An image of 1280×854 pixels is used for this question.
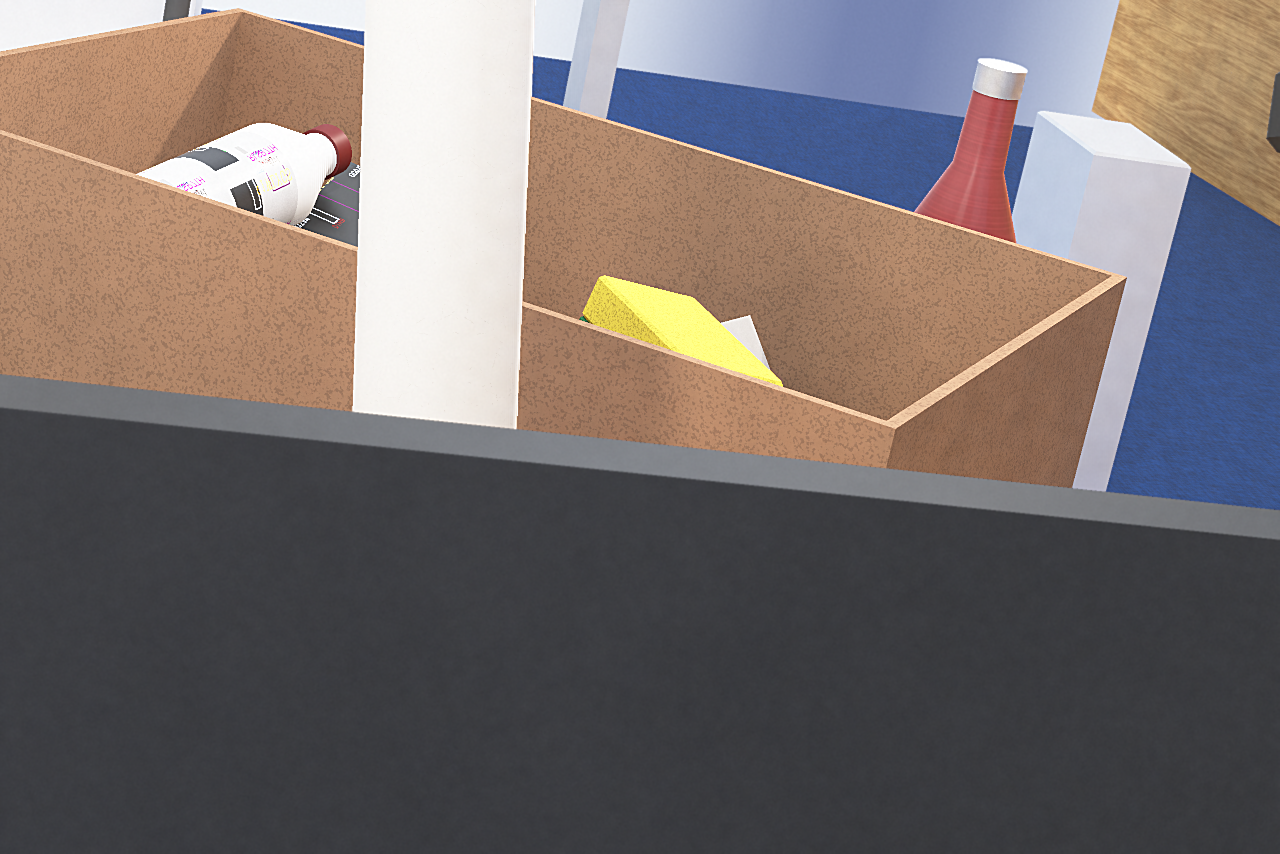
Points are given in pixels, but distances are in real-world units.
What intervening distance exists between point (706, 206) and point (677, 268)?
0.04 m

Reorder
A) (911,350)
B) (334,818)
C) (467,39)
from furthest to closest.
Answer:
(911,350), (467,39), (334,818)

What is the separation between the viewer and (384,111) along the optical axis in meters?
1.16

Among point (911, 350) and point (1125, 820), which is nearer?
point (1125, 820)

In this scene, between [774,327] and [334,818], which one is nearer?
[334,818]

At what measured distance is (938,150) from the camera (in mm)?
6278

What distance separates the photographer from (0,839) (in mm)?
654

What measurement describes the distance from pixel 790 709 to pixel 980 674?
0.04 meters

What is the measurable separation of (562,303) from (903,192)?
4.03 meters

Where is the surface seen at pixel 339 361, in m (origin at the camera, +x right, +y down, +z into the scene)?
(-0.148, -0.032, 1.510)

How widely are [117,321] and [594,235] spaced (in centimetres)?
40.3

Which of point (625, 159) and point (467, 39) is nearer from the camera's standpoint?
point (467, 39)

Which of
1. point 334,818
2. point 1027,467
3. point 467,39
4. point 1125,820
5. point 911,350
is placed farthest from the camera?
point 911,350

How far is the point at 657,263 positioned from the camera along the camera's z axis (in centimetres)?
186.4

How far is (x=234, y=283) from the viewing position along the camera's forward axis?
5.004 feet

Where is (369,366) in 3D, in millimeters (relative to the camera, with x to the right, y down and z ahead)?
(-105, -23, 1184)

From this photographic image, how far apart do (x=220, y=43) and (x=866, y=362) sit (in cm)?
46.2

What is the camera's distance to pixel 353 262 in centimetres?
149.5

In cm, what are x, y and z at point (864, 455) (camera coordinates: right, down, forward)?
(10.3, 1.3, 140.6)

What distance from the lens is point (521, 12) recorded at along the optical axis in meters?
1.16

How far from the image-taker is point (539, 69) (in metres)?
6.25

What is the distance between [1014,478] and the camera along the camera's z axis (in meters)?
1.65

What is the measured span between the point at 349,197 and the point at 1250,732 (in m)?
1.11
